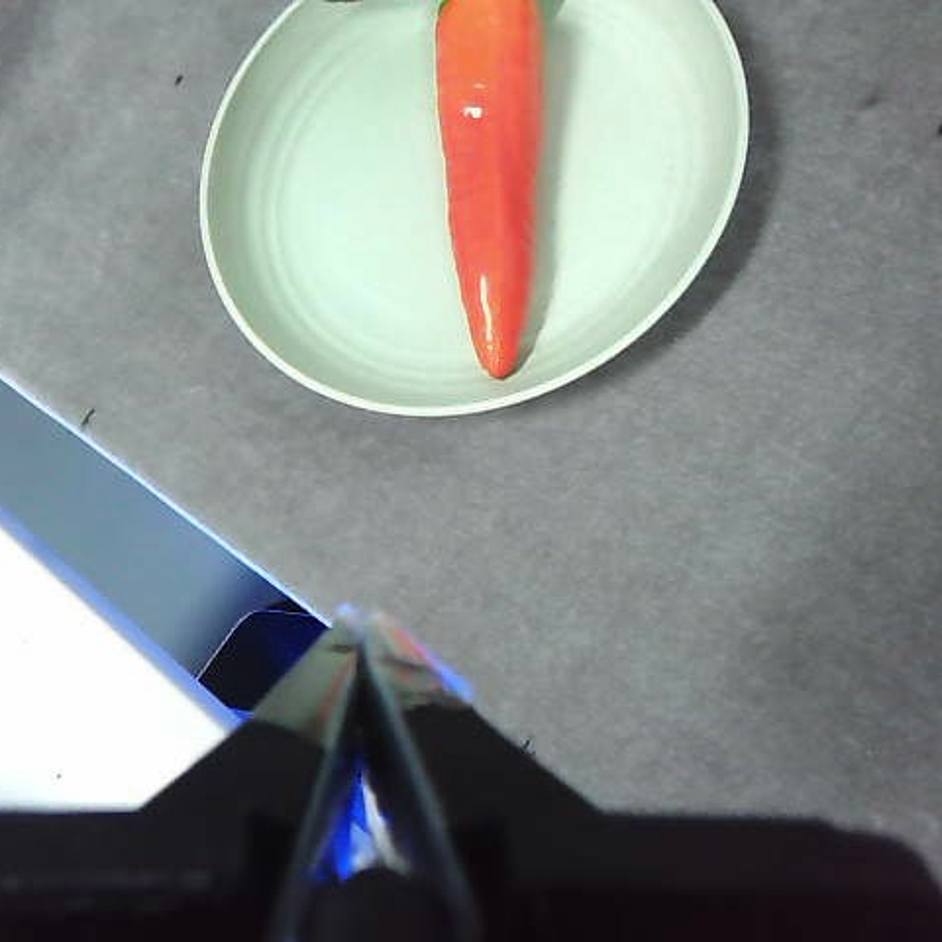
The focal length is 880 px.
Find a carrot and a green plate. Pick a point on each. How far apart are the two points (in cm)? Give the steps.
Carrot: pixel (487, 169), depth ≈ 30.6 cm
Green plate: pixel (328, 216), depth ≈ 35.9 cm
Gap across the image ≈ 5.7 cm
Depth gap = 35.9 − 30.6 = 5.3 cm
Distance = √(gap across the image² + depth gap²) = √(5.7² + 5.3²) = 7.8 cm
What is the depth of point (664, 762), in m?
0.277
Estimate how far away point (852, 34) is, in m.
0.310
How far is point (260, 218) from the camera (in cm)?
36.2
